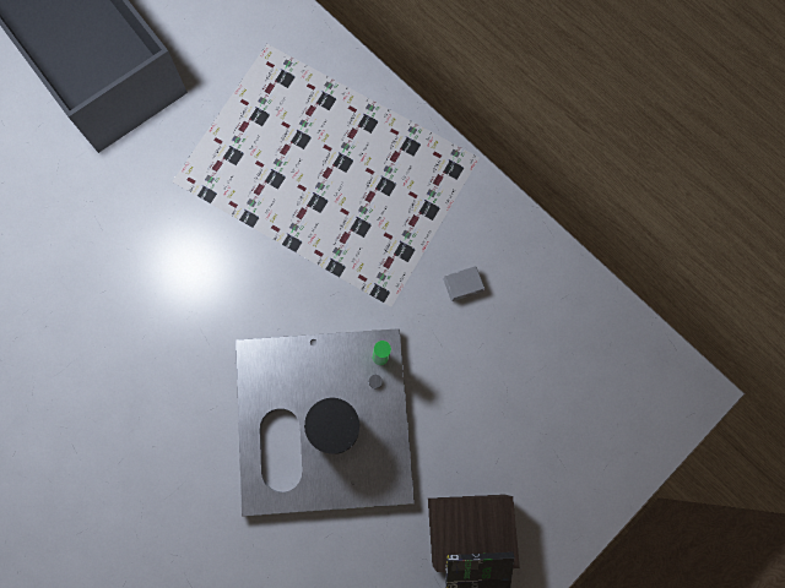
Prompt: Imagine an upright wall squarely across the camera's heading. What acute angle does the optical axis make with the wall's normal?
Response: 77 deg

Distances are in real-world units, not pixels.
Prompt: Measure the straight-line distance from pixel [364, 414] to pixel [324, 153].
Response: 31.1 centimeters

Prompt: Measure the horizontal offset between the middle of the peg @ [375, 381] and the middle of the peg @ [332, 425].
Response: 6.6 centimeters

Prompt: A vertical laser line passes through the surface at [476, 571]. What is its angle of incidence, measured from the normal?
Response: 45 deg

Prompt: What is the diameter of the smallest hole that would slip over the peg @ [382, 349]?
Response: 1.7 centimeters

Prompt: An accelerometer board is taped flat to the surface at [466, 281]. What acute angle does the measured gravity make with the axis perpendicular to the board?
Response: 0 deg

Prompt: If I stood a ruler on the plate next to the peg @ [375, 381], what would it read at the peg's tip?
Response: 0.7 centimeters

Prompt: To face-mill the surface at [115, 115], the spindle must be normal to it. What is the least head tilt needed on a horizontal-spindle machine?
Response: 0 deg

